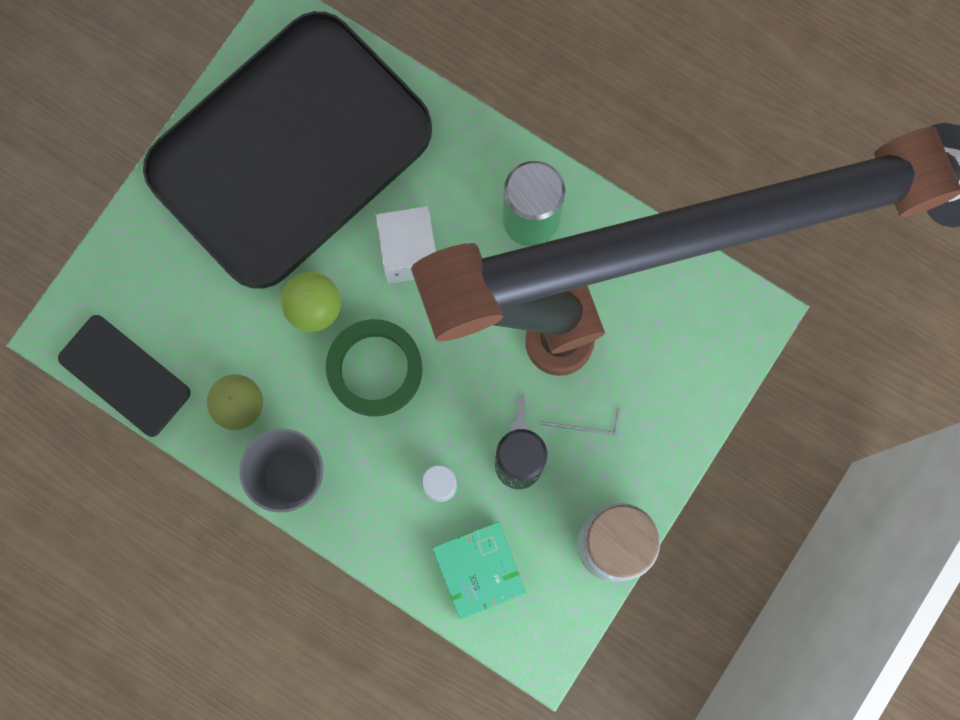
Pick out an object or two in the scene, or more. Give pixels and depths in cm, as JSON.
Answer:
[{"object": "can", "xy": [520, 458], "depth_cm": 146.7}, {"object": "phone", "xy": [124, 375], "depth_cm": 161.0}]

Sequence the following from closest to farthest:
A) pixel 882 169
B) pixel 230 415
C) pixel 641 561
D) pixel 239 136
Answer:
pixel 882 169, pixel 641 561, pixel 230 415, pixel 239 136

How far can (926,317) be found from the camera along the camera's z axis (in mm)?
2262

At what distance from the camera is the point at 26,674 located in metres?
2.172

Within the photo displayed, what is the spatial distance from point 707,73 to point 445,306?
1.314 m

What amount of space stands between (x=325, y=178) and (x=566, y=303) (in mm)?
406

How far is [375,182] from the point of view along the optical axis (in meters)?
1.652

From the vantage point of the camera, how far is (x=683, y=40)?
233.9 cm

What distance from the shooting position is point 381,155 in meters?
1.657

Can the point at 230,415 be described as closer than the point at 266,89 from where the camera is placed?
Yes

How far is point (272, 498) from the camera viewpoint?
1.575 meters

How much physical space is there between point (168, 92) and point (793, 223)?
1365 mm

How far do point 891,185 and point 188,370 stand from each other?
31.33 inches

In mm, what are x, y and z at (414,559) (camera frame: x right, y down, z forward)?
(-73, 221, 1583)

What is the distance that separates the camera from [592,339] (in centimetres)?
146.6

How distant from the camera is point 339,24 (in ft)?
5.509

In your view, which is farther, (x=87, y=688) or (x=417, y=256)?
(x=87, y=688)

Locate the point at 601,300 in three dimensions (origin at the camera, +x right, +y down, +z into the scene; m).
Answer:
(0.139, -0.068, 1.632)
